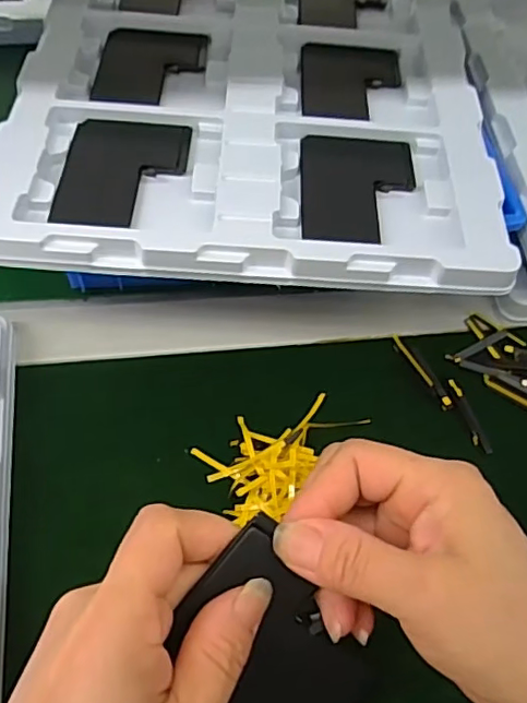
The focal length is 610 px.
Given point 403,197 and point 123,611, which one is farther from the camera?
point 403,197

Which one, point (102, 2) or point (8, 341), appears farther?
point (102, 2)

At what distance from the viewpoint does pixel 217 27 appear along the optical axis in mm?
424

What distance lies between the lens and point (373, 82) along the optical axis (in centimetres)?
40.1

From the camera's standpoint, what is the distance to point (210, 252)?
1.001ft

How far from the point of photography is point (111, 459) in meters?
0.32

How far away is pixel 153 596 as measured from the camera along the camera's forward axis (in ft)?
0.61

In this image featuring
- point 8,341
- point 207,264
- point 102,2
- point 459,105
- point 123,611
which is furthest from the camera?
point 102,2

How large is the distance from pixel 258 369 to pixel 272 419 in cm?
3.6

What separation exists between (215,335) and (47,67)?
0.627 feet

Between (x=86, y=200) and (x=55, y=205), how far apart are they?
0.64 inches

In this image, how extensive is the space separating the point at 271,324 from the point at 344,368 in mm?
55

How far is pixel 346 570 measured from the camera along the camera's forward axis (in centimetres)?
19.8

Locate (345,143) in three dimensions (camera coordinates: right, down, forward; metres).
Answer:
(0.049, -0.125, 0.370)

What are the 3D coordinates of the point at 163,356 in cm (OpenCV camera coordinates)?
(-6.0, 0.3, 36.5)

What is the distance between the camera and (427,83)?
0.40m

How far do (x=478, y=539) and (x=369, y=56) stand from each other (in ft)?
1.15

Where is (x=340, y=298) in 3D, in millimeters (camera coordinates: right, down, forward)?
(50, -34, 392)

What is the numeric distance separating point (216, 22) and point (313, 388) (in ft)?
0.88

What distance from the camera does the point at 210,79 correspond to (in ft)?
1.29

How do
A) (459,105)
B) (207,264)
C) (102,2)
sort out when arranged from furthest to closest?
(102,2)
(459,105)
(207,264)

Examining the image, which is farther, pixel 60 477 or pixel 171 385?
pixel 171 385

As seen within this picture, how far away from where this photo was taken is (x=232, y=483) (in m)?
0.32
